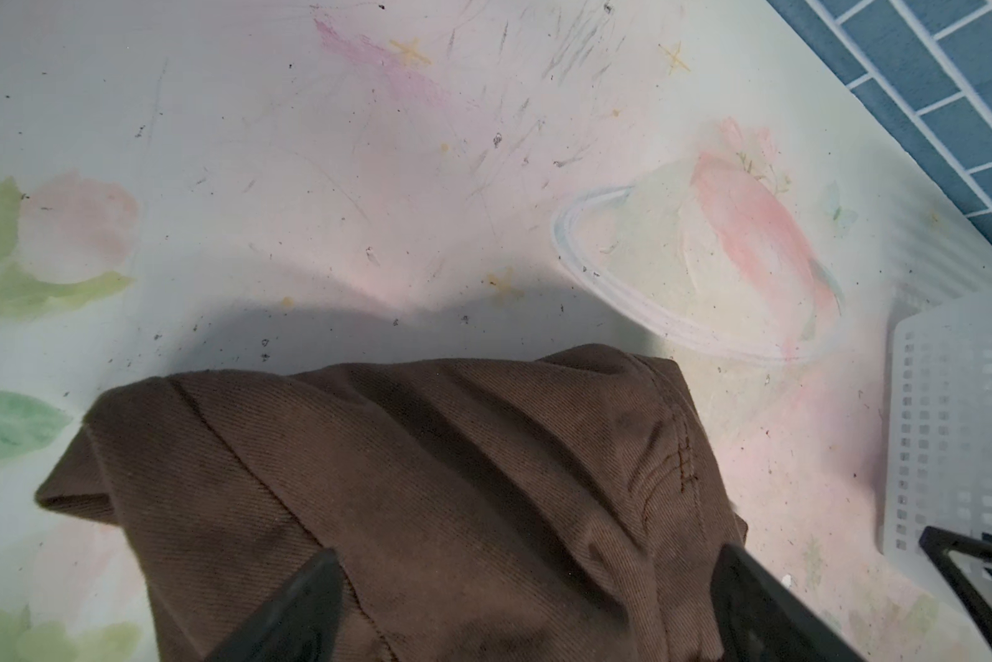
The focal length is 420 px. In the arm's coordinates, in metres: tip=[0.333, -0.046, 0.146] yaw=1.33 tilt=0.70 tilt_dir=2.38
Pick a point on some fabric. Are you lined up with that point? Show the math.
Fabric: at (513, 497)
Where the gripper would land if it went straight down: (451, 488)
Offset right in the picture: about 0.025 m
Offset up in the picture: about -0.006 m
Picture right, in the arm's axes = (cos(yaw), sin(yaw)) = (cos(1.33), sin(1.33)) = (0.238, 0.971)
Picture up, in the arm's axes = (-sin(yaw), cos(yaw)) = (-0.971, 0.238)
Move = offset right * picture right + offset up * picture up = 0.025 * (0.238, 0.971) + (-0.006) * (-0.971, 0.238) = (0.012, 0.023) m
Goal = tip + move = (0.333, -0.046) + (0.012, 0.023) = (0.345, -0.023) m
Distance to move = sqrt(0.012^2 + 0.023^2) = 0.026 m
Lined up (within 0.02 m)? 0.026 >= 0.02, so no
